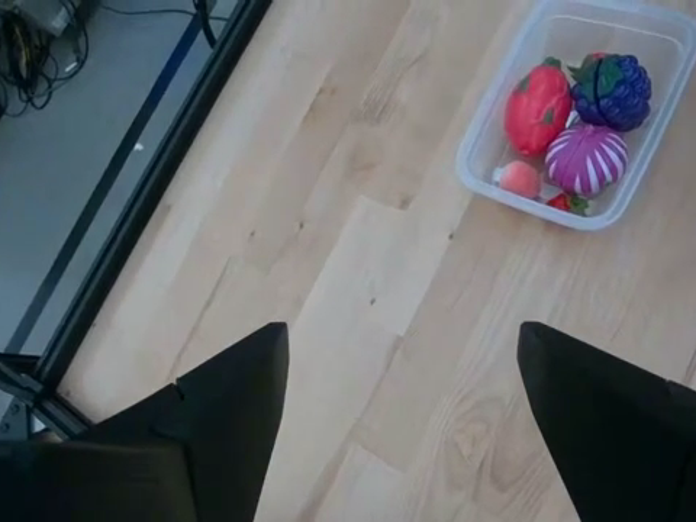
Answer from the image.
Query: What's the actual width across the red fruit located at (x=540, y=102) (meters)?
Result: 0.061
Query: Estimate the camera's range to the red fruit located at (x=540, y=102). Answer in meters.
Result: 0.343
